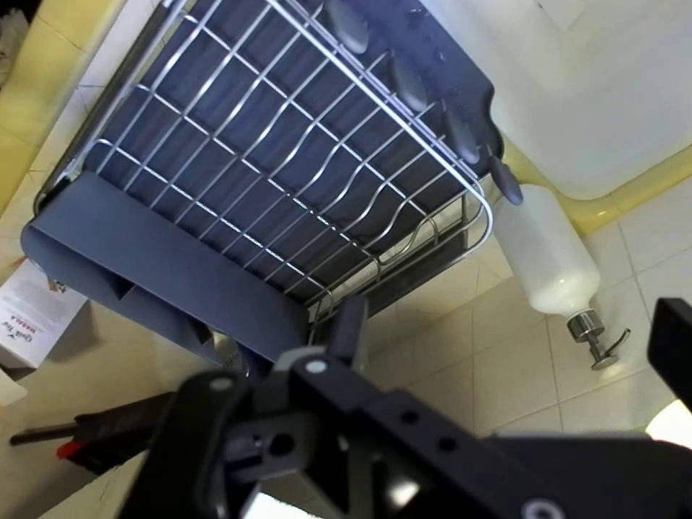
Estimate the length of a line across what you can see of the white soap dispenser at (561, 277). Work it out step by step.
Real span ≈ 7.3 cm
Endpoints: (526, 296), (593, 261)
Span in the image = √((593 − 526)² + (296 − 261)²) = 76 px
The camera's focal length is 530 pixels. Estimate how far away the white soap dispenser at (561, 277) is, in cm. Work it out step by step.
Depth = focal length × real span / span in the image = 530 × 7.3 / 76 = 50.9 cm
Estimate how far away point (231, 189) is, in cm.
55.8
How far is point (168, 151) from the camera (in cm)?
52.9
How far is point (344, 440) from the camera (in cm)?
10.0
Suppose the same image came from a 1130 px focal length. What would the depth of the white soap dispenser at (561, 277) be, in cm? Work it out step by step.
Depth = focal length × real span / span in the image = 1130 × 7.3 / 76 = 108.5 cm
